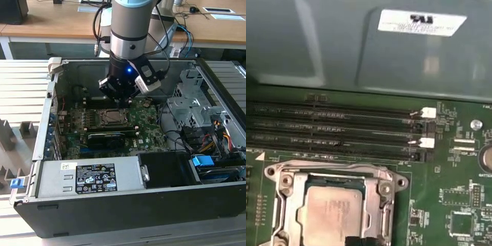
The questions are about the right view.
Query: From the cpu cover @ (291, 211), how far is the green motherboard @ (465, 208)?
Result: 12.3 cm
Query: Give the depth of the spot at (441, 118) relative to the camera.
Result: 22.6 cm
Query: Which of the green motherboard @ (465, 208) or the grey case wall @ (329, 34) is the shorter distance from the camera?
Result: the grey case wall
